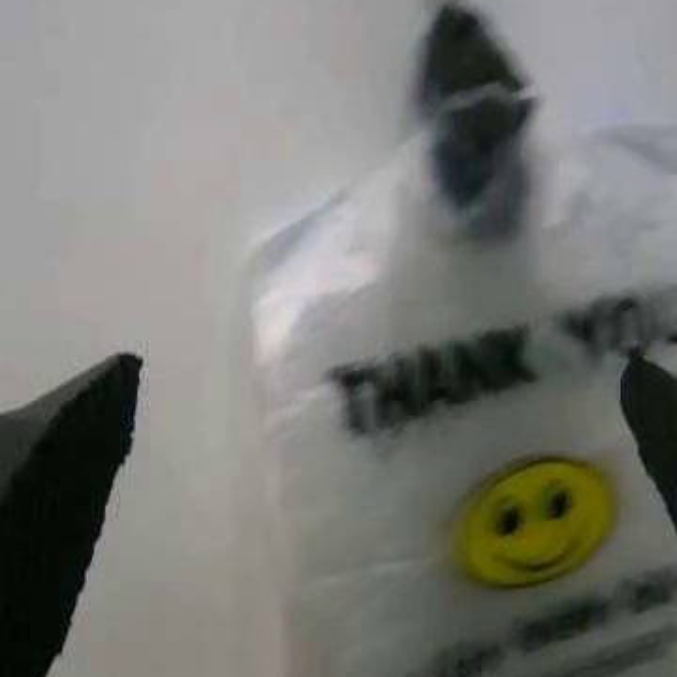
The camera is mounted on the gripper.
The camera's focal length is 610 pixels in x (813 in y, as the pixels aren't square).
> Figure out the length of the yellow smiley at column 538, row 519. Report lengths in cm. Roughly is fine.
Around 11 cm
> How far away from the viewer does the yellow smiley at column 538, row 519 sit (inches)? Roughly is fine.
Around 16 in
